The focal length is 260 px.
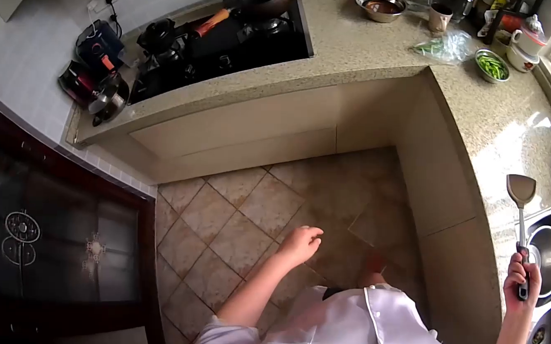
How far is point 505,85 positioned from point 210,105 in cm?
110.6

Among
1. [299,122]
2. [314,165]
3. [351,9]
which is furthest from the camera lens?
[314,165]

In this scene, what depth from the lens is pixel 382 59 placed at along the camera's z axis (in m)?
0.748

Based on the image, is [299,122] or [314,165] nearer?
[299,122]

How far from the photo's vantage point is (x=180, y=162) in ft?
5.127

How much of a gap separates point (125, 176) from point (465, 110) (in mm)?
1747

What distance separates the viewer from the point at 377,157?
147.3 cm

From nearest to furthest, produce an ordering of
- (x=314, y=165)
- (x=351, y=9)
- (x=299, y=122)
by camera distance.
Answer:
(x=351, y=9) < (x=299, y=122) < (x=314, y=165)

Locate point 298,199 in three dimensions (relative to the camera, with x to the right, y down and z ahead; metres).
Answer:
(0.130, 0.161, 1.481)

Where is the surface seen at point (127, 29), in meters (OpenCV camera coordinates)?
(-0.874, -0.785, 1.104)

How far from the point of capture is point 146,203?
64.56 inches

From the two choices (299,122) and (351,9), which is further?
(299,122)

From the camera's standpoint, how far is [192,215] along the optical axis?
1.596 metres

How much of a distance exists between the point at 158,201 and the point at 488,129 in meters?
1.897

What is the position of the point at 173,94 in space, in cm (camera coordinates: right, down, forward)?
(-39.7, -29.1, 89.6)

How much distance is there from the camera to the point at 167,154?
58.68 inches

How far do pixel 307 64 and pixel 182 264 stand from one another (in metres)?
1.343

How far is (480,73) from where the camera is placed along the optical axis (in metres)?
0.656

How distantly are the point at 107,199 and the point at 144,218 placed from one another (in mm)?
328

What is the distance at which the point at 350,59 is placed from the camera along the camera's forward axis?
2.534 ft

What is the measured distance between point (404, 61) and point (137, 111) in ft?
3.379

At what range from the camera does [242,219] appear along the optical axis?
4.951ft
